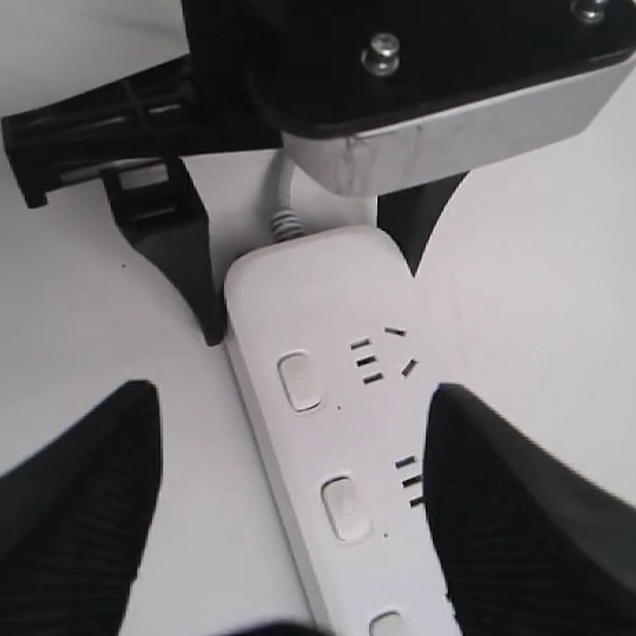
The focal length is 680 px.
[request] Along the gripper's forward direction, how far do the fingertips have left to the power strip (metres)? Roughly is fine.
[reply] 0.12
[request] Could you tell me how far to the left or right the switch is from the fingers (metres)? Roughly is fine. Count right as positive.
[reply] +0.02
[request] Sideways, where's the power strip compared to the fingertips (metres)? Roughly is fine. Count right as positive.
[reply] +0.01
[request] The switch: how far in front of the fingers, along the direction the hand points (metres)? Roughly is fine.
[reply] 0.08
